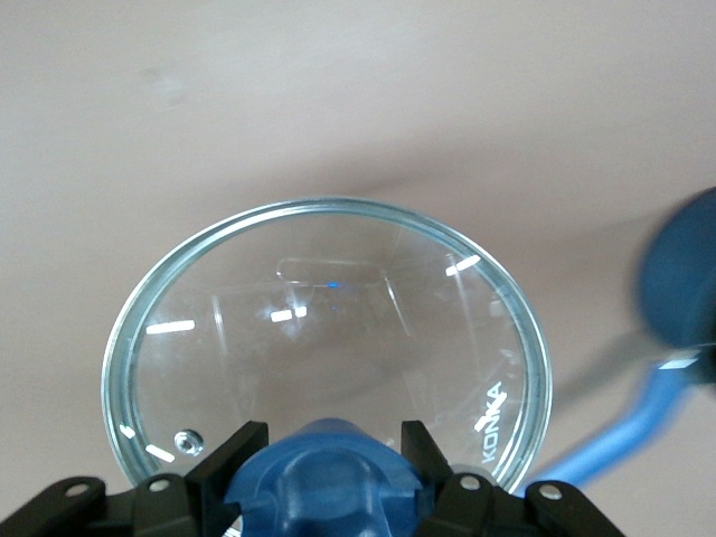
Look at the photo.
Compute the norm of the vector from point (x=326, y=271) to the round lid at (x=326, y=348). Reply in plain English.
Looks like 5.7 cm.

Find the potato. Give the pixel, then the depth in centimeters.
I can't tell, because I don't see any potato.

